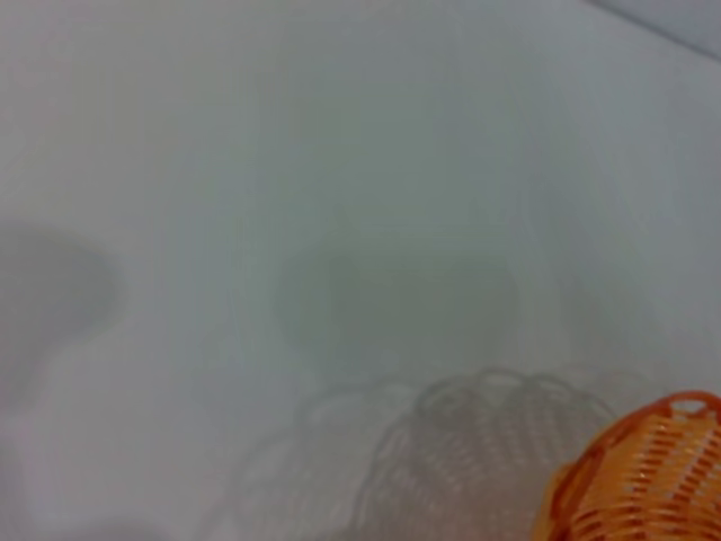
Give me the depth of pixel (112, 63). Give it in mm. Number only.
221
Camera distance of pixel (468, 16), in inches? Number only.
13.6
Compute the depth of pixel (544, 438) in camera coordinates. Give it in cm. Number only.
28.3
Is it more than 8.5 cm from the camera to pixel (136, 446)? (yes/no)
yes
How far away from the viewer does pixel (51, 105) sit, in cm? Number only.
20.4
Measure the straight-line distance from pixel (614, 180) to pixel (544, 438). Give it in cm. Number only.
16.7
